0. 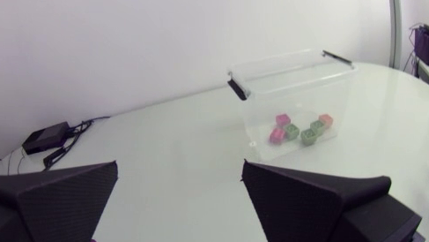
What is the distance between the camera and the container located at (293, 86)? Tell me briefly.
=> Looks like 12.7 inches.
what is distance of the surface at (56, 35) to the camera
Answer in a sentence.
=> I'd say 20.5 inches.
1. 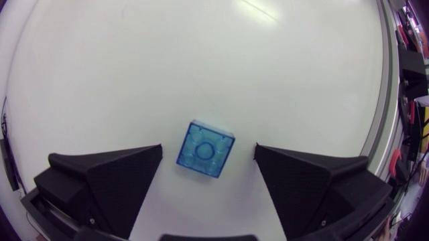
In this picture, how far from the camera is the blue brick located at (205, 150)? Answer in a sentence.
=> It's roughly 3.9 inches from the lens.
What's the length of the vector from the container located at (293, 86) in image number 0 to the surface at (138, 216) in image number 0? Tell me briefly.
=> Just about 15.0 inches.
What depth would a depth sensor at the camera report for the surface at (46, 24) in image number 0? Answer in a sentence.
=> That's 19.0 inches.
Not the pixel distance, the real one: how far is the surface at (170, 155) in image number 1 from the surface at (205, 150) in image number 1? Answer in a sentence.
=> That's roughly 1.4 inches.
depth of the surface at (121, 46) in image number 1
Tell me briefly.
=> About 4.6 inches.
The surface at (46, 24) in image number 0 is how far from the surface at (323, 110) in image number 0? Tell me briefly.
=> About 36.4 inches apart.
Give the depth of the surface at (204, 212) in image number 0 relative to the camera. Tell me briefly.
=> Somewhere near 13.7 inches.
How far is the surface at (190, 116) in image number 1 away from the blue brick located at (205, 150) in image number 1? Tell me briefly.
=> Looks like 1.2 inches.
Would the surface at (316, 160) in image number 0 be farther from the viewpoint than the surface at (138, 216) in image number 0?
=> yes
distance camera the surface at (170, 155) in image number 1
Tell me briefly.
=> Looks like 4.6 inches.
